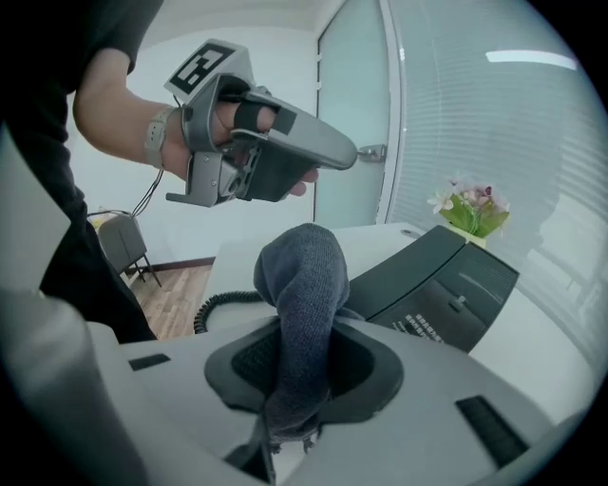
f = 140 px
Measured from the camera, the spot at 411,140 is 39.4 cm away.
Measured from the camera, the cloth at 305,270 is 8.7 cm away.
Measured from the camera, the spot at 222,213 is 129.4 cm away.
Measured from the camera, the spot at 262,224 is 143.9 cm away.
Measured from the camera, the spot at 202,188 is 10.7 cm away.
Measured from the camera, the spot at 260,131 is 9.3 cm away.
